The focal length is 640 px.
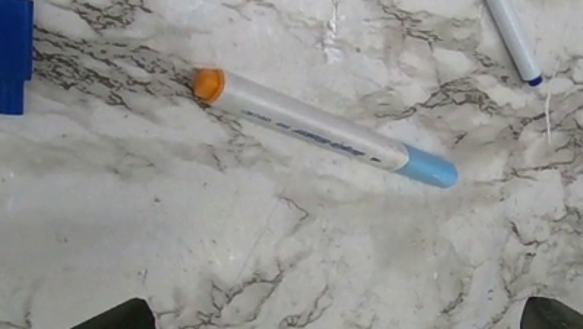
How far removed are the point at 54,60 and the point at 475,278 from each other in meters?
0.213

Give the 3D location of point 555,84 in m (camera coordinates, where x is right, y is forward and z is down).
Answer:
(0.133, 0.311, -0.041)

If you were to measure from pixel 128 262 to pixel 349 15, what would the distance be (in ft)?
0.416

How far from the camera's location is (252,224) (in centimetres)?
25.5

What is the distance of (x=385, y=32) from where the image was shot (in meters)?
0.265

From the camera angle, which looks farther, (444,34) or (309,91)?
(444,34)

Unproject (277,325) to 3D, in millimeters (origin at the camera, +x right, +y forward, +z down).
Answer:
(-6, 268, 69)

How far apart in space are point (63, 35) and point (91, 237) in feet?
0.222

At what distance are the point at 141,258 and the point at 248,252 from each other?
0.136 feet

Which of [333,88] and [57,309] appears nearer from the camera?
[57,309]

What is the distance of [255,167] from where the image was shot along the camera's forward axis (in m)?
0.251

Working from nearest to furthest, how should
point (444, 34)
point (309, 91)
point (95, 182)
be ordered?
point (95, 182)
point (309, 91)
point (444, 34)

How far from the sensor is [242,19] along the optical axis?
24.0 centimetres

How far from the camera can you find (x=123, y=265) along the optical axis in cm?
23.7

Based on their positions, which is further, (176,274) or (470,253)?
(470,253)

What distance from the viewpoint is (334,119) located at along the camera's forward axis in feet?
0.835

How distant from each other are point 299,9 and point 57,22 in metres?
0.084

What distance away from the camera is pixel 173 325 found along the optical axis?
248 millimetres

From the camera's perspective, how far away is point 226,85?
238mm

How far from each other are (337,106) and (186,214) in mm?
74

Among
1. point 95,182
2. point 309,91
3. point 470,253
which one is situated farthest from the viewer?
point 470,253

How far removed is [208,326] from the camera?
0.834 feet

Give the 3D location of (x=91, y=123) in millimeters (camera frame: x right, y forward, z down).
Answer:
(-66, 224, -13)
